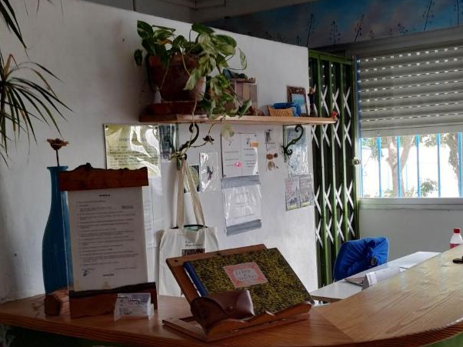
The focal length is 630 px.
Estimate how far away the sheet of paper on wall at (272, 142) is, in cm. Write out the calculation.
Edge pixels: (273, 128), (273, 153)
Actual span ≈ 14.0 cm
Apparent span = 153 - 128 = 25 px
Depth = focal length · actual span / apparent span = 630 · 14.0 / 25 = 352.8 cm
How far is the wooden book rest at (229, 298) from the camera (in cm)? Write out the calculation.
Edge pixels: (162, 323), (313, 301)
Actual span ≈ 40.0 cm
Apparent span = √((313 - 162)² + (323 - 301)²) = 153 px
Depth = focal length · actual span / apparent span = 630 · 40.0 / 153 = 164.7 cm
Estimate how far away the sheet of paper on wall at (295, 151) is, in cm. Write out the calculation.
Edge pixels: (297, 126), (297, 175)
Actual span ≈ 29.9 cm
Apparent span = 175 - 126 = 49 px
Depth = focal length · actual span / apparent span = 630 · 29.9 / 49 = 384.4 cm
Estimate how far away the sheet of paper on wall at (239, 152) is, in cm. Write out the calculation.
Edge pixels: (238, 132), (238, 177)
Actual span ≈ 23.3 cm
Apparent span = 177 - 132 = 45 px
Depth = focal length · actual span / apparent span = 630 · 23.3 / 45 = 326.2 cm
